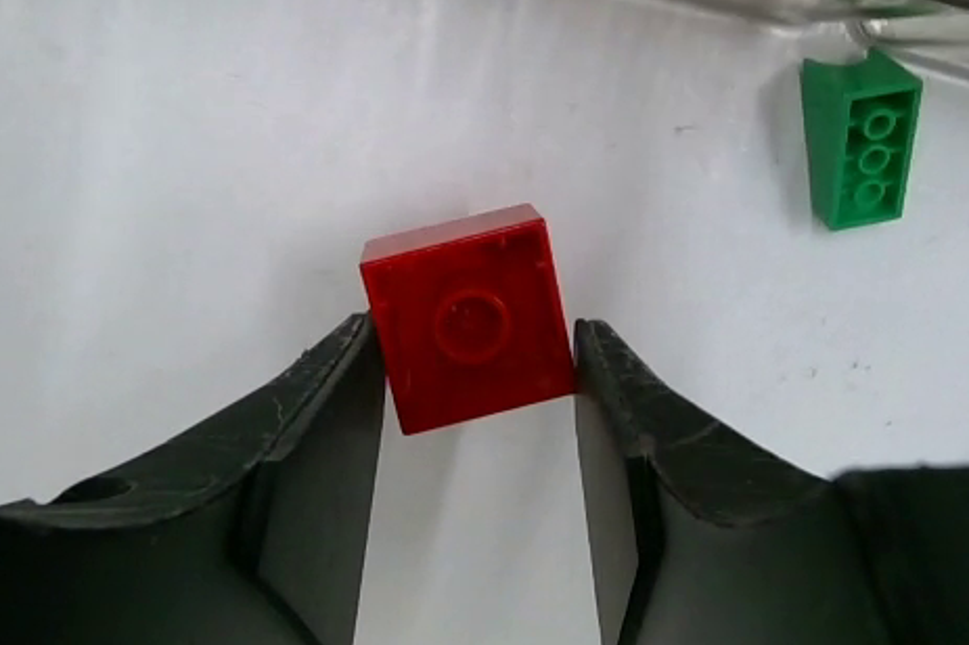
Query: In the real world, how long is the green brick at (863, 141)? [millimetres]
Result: 34 mm.
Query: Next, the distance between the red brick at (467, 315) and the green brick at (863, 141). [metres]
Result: 0.089 m.
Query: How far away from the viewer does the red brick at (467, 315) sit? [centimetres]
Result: 13.7 cm.
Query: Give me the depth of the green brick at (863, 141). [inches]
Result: 6.5 in.
